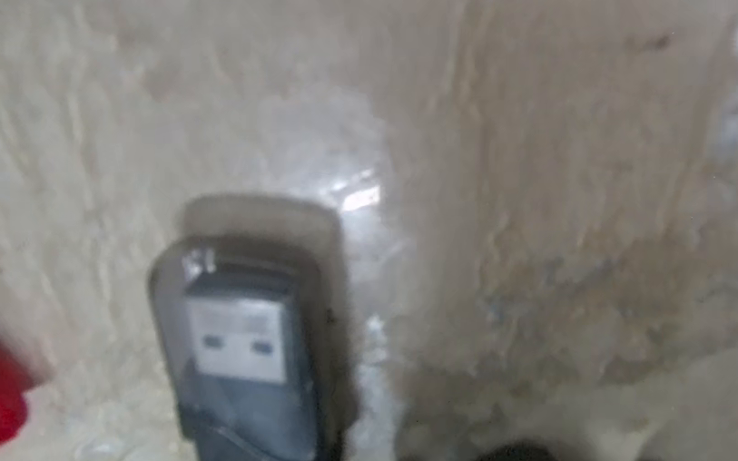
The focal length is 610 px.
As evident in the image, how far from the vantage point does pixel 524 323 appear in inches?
3.19

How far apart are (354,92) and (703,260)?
0.150 ft

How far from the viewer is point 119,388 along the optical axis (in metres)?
0.11

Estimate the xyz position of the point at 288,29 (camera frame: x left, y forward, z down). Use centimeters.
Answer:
(0.8, 6.7, -2.0)

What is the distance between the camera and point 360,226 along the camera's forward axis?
79 mm

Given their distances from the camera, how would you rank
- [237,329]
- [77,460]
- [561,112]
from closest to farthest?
[561,112] → [237,329] → [77,460]

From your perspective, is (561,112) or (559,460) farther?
(559,460)

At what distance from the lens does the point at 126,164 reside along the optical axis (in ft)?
0.27

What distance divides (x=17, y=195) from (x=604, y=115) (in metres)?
0.07

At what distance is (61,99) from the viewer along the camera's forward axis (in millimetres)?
79

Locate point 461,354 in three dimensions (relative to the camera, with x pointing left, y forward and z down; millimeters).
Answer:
(-14, 87, 16)

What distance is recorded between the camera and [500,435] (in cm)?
9.4

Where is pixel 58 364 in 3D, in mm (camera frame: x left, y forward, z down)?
(44, 108, 18)

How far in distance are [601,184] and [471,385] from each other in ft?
0.12

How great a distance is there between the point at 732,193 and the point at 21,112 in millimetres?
83

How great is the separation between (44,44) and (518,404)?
7.2 centimetres

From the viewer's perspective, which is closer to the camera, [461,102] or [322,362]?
[461,102]

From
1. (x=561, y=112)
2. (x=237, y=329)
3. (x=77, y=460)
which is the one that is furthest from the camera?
(x=77, y=460)

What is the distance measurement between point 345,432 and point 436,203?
44 mm

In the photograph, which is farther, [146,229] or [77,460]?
[77,460]

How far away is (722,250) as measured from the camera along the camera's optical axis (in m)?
0.07

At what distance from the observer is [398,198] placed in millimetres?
75

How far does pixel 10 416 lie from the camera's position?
10.8 centimetres
